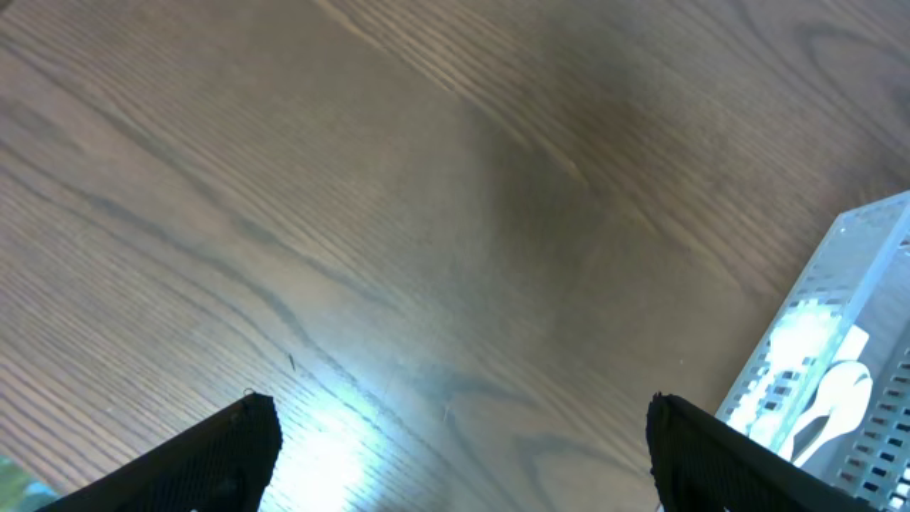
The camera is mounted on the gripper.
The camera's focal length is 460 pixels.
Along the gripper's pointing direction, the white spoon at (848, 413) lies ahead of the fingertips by 21.1cm.
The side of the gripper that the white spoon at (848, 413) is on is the right.
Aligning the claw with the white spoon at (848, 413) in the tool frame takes 32.1cm right and 20.9cm down.
